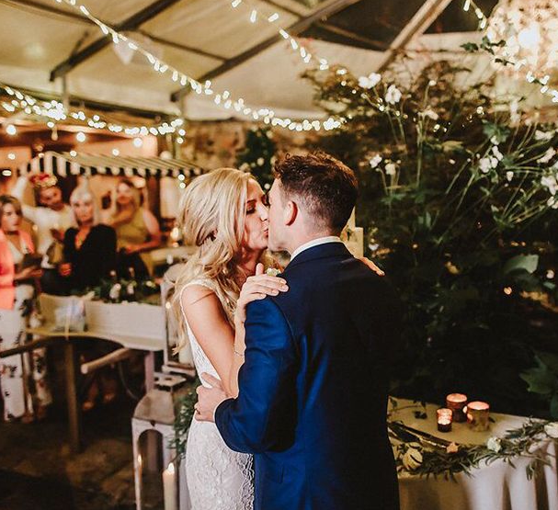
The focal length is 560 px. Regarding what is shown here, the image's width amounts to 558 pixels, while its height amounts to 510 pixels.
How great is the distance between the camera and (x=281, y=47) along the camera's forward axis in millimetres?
6807

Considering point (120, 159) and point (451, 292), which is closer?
point (451, 292)

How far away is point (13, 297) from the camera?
4.21m

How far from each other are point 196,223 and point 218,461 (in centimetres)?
76

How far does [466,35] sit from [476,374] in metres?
4.69

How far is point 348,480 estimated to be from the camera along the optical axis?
1.29 m

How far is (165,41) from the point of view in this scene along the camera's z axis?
6.05 meters

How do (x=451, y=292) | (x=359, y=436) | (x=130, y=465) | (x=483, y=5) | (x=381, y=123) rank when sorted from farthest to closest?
1. (x=483, y=5)
2. (x=381, y=123)
3. (x=130, y=465)
4. (x=451, y=292)
5. (x=359, y=436)

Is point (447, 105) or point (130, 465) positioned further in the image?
point (447, 105)

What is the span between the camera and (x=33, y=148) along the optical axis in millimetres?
7311

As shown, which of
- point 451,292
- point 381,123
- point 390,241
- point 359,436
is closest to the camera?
point 359,436

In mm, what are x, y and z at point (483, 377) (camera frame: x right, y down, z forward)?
(1015, 609, 2777)

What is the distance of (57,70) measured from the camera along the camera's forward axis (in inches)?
235

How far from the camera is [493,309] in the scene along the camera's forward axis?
2964 mm

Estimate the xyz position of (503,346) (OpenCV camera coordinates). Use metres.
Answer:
(1.15, 0.47, 2.86)

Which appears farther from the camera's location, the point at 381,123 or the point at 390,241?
the point at 381,123

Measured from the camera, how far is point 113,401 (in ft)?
15.5

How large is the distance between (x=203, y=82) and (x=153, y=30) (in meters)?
1.45

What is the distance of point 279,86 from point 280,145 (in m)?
0.93

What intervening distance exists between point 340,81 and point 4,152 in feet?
15.5

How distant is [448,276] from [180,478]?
1680 millimetres

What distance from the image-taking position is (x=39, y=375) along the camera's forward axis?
435cm

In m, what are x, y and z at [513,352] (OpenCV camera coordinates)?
(1.25, 0.52, 2.99)
